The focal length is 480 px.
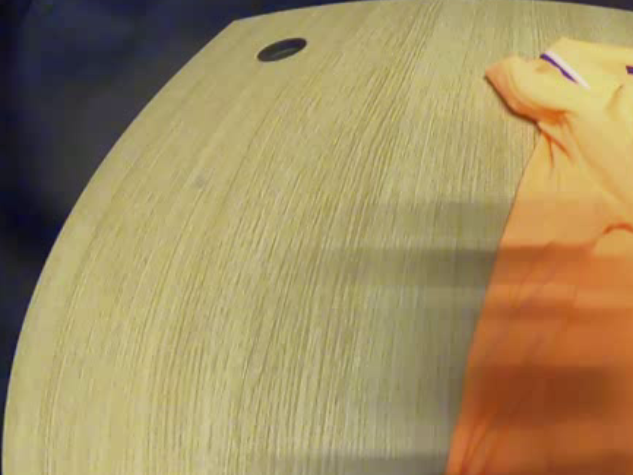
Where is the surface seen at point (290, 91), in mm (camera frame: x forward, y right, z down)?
(464, -42, -165)

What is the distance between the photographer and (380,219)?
0.31 meters

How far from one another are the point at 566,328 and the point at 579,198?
110 mm

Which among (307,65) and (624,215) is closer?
(624,215)

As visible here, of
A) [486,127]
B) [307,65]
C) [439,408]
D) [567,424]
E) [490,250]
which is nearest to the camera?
[567,424]

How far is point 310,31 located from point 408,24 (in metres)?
0.13

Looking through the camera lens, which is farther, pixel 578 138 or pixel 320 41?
pixel 320 41

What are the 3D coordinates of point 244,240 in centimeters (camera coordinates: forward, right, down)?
(34.0, -5.3, 0.0)

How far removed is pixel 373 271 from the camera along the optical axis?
0.947 ft

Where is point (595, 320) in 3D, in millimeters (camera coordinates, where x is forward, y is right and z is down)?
(217, 151, 50)

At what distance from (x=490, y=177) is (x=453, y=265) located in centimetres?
8.7

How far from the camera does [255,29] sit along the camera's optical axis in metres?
0.63

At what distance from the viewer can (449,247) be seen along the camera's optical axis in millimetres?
283

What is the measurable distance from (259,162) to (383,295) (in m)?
0.19

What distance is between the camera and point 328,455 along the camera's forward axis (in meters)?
0.23

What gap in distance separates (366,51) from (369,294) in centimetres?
34.0

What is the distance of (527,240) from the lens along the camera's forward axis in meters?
0.27

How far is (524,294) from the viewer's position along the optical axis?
242 mm

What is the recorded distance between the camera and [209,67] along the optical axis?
575 millimetres

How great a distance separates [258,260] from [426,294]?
12.2 centimetres

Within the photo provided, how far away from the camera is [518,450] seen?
7.40 inches

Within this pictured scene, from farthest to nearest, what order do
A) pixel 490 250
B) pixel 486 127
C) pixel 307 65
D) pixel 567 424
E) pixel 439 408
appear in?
1. pixel 307 65
2. pixel 486 127
3. pixel 490 250
4. pixel 439 408
5. pixel 567 424

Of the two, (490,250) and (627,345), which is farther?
(490,250)
